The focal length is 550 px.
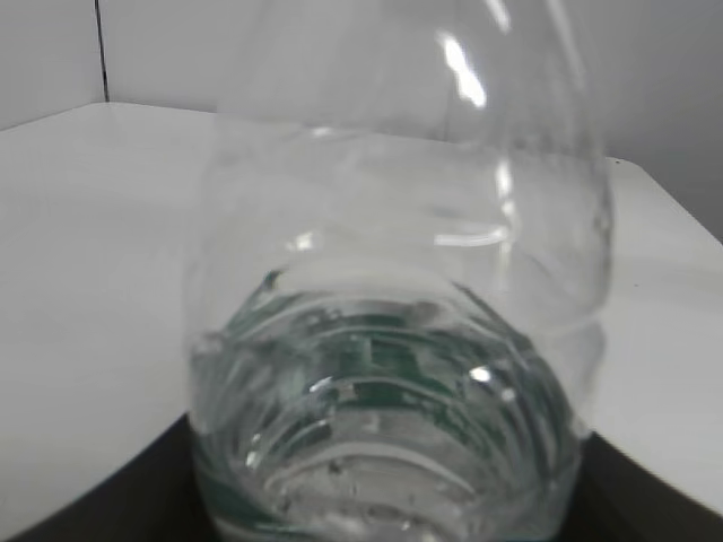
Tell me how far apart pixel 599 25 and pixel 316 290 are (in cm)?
35.9

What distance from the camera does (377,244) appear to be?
33.3cm

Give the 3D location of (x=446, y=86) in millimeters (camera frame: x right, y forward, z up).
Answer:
(75, 493, 147)

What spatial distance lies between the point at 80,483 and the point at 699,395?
0.232 meters

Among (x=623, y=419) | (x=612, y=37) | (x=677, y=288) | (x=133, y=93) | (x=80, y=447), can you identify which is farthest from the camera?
(x=133, y=93)

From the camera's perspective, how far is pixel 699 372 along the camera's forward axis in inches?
9.64

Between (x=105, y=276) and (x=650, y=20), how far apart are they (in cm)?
45.6

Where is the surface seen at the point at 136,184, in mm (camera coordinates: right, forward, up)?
(-160, 397, 48)

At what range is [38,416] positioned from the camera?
0.194 m

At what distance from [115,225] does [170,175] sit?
0.309 feet

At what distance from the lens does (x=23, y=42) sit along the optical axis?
493 mm

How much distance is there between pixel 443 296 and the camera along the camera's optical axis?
0.285 m

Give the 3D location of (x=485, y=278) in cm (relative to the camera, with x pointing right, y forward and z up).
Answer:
(6.8, 30.5, -1.4)

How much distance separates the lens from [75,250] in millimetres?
303

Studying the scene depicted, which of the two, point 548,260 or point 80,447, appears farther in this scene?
point 548,260

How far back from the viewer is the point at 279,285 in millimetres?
284

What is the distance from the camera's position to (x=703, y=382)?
0.238m

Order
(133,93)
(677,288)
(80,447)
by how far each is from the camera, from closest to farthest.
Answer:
(80,447)
(677,288)
(133,93)

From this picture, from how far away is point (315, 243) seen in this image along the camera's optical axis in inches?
12.96

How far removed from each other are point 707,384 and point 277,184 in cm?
29.1

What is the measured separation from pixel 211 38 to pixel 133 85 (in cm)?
10.7

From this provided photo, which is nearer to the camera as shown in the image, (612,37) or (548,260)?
(548,260)

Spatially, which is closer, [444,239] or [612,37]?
[444,239]
